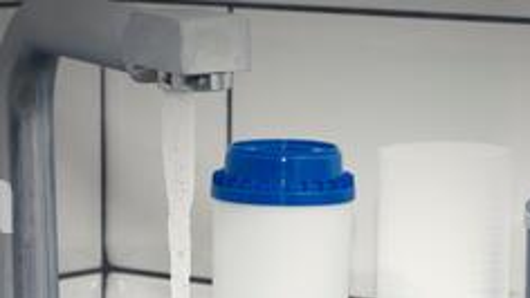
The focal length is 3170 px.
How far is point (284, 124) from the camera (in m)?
1.707
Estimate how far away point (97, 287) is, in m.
1.803
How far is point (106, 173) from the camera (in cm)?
179.2
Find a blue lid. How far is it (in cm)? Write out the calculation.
Pixel: (284, 173)
Edge pixels: (216, 173), (351, 175)
Size in pixels = √((351 − 216)² + (175 − 173)²) = 135 px
True size ≈ 6.6 cm
Depth = focal length × true size ÷ size in pixels = 3170 × 6.6 ÷ 135 = 155.0 cm
